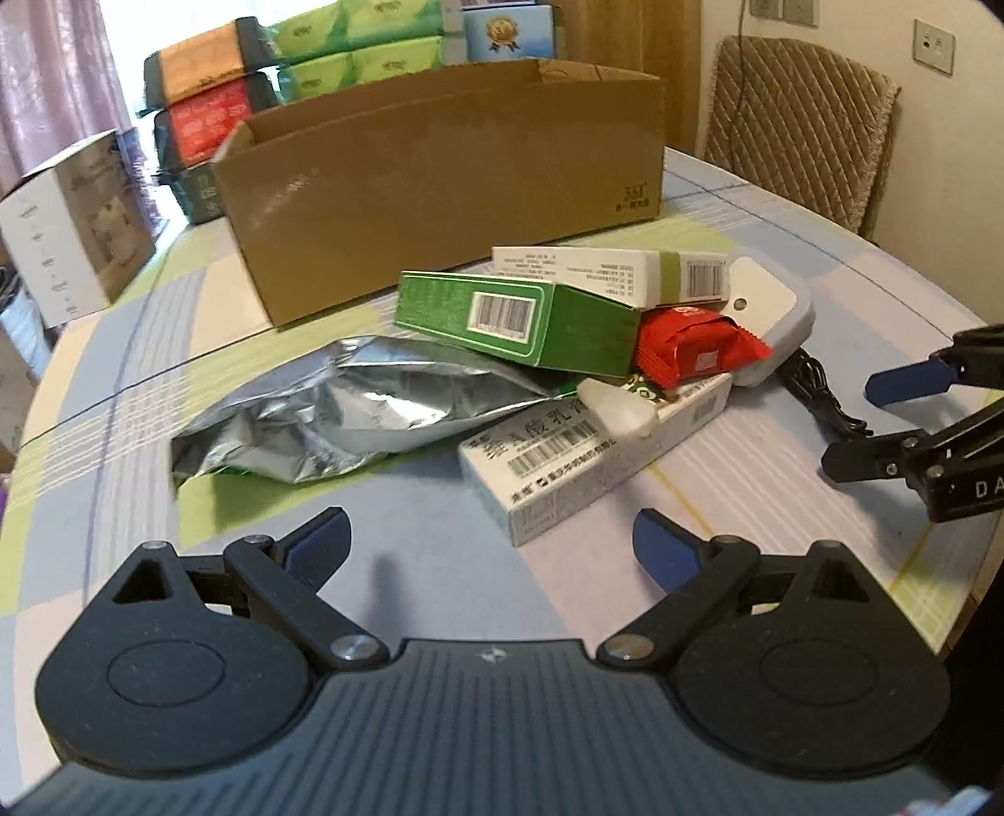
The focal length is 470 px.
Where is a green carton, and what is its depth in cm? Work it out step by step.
Pixel: (541, 324)
Opposite edges: (509, 359), (524, 280)
Apparent size = sqrt((524 - 509)^2 + (359 - 280)^2) = 80 px
Physical size ≈ 2.9 cm
Distance from the camera = focal length * physical size / apparent size = 470 * 2.9 / 80 = 17.0 cm
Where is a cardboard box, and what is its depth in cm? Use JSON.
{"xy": [350, 188], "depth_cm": 25.8}
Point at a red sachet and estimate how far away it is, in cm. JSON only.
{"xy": [681, 341], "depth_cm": 17.6}
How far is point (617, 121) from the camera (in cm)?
29.4
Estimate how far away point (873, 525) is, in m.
0.15
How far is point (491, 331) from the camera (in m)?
0.18
